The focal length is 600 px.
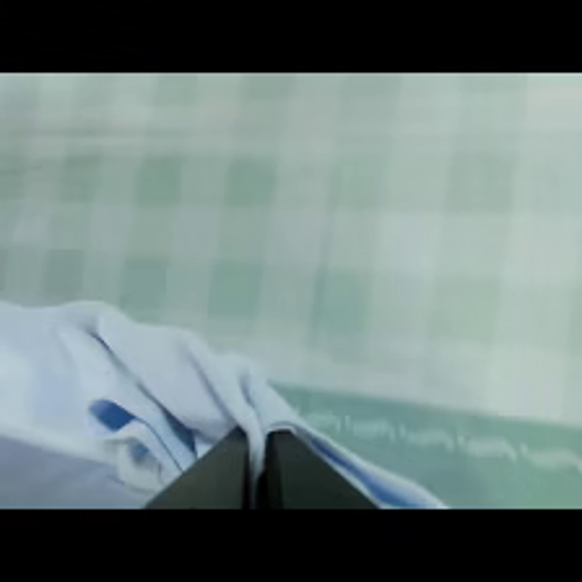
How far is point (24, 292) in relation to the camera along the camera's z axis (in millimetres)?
515

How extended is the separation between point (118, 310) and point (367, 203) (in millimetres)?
211

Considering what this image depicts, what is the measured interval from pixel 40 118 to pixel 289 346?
0.31 meters

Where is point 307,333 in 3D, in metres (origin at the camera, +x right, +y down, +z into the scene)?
(0.039, 0.007, 0.416)

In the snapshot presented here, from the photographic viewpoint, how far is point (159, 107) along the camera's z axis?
1.587 ft

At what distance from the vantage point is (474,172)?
390mm

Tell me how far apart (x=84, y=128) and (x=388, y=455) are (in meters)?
0.36

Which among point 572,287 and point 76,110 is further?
point 76,110

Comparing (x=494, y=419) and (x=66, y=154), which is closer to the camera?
(x=494, y=419)

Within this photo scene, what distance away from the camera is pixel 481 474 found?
0.36 meters

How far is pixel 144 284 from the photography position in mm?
473

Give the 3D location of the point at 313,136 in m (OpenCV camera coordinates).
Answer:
(0.044, -0.137, 0.435)

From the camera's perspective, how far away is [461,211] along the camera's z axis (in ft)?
1.28

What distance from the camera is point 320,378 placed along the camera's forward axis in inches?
16.06

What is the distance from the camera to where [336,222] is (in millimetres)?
420

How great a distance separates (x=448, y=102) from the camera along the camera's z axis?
40.1 centimetres

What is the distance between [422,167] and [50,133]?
321 mm

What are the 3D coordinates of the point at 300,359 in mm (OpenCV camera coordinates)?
(33, 26, 416)

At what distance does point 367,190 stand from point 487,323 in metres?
0.12

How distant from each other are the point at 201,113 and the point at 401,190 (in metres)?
0.17

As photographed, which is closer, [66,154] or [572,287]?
[572,287]
